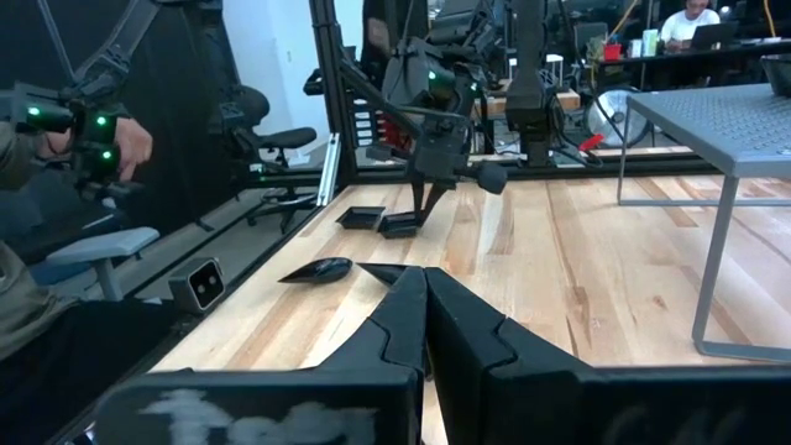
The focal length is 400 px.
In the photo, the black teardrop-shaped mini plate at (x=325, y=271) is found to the left of the gripper.
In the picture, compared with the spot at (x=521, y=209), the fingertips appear lower.
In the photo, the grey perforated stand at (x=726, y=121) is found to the right of the gripper.
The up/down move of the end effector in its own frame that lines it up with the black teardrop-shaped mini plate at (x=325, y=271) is 161 millimeters down.
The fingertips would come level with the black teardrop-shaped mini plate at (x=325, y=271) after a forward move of 325 millimeters.
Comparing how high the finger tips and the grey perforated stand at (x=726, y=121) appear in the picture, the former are lower.
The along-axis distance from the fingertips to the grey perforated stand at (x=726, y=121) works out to 245 millimeters.
